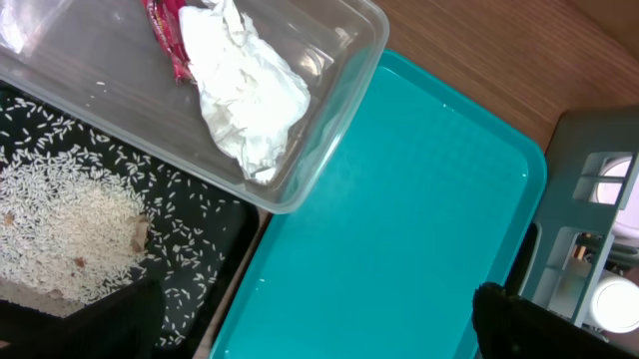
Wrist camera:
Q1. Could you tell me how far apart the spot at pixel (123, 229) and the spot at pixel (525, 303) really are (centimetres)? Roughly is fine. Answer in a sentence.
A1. The straight-line distance between the spot at pixel (123, 229) and the spot at pixel (525, 303) is 34 centimetres.

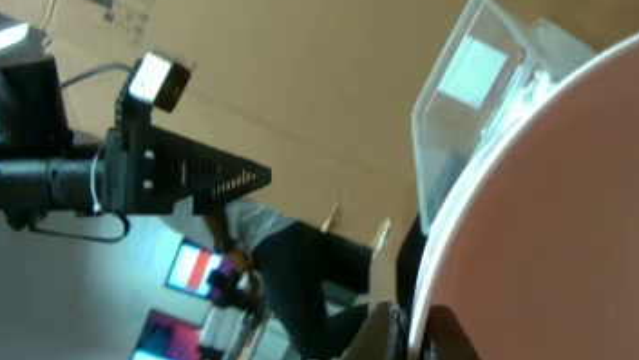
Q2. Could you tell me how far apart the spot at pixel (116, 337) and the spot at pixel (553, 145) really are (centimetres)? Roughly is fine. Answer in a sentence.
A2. The straight-line distance between the spot at pixel (116, 337) and the spot at pixel (553, 145) is 411 centimetres.

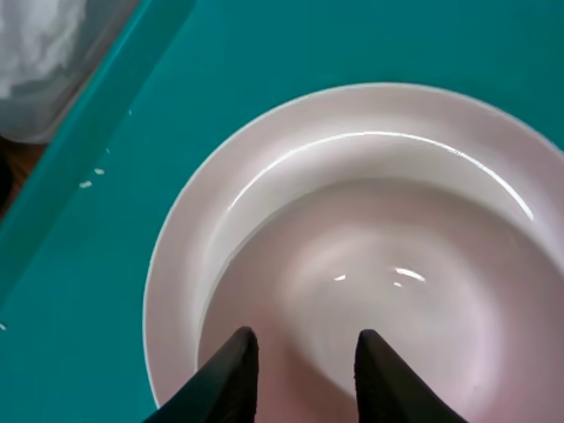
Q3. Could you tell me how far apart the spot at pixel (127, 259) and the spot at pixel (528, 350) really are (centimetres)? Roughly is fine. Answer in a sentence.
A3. The straight-line distance between the spot at pixel (127, 259) and the spot at pixel (528, 350) is 18 centimetres.

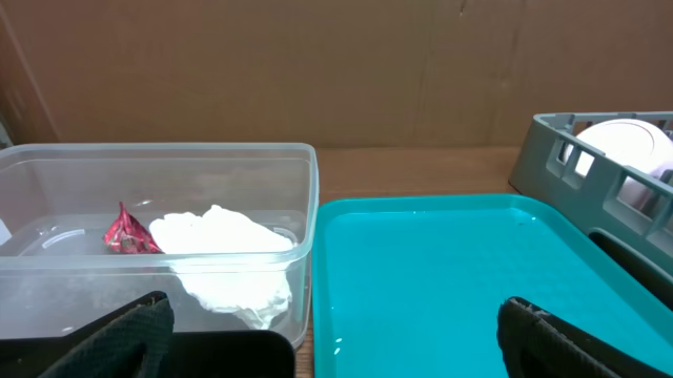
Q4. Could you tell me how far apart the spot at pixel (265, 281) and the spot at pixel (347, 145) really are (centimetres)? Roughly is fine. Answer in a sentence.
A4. The straight-line distance between the spot at pixel (265, 281) and the spot at pixel (347, 145) is 42 centimetres.

